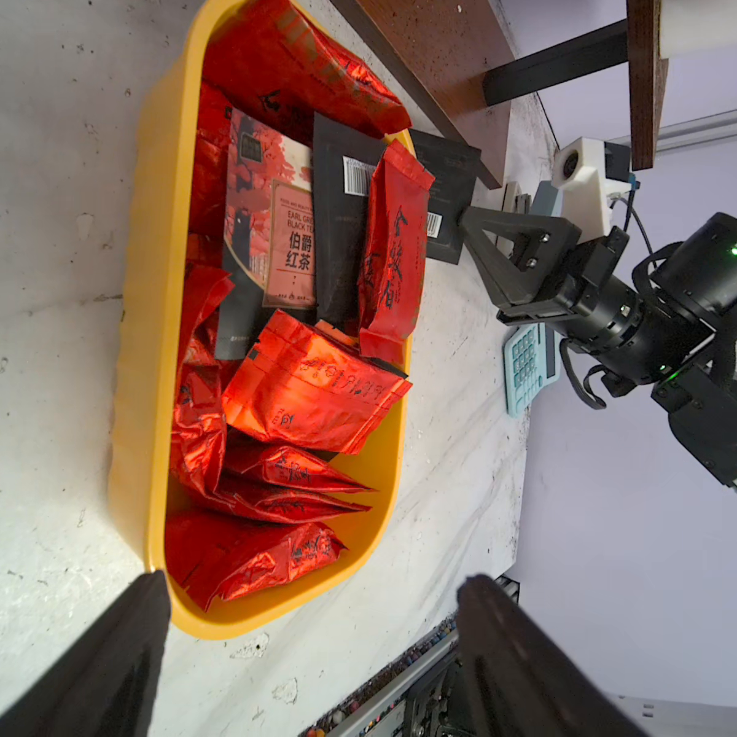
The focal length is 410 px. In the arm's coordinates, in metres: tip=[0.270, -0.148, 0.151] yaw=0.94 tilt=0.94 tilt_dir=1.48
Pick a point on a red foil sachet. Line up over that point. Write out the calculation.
Red foil sachet: at (397, 226)
Where the gripper would land: (163, 518)
Offset right in the picture ≈ 0.118 m
Offset up in the picture ≈ 0.113 m
Picture right, in the arm's axes = (cos(yaw), sin(yaw)) = (cos(0.94), sin(0.94)) = (0.590, 0.808)
Picture up, in the arm's axes = (-sin(yaw), cos(yaw)) = (-0.808, 0.590)
Move = offset right × picture right + offset up × picture up = 0.118 × (0.590, 0.808) + 0.113 × (-0.808, 0.590) = (-0.022, 0.162) m
Goal = tip + move = (0.270, -0.148) + (-0.022, 0.162) = (0.248, 0.014) m
Length of the move = √((-0.022)² + 0.162²) = 0.163 m
Lined up already (within 0.02 m)? 0.163 ≥ 0.02, so no
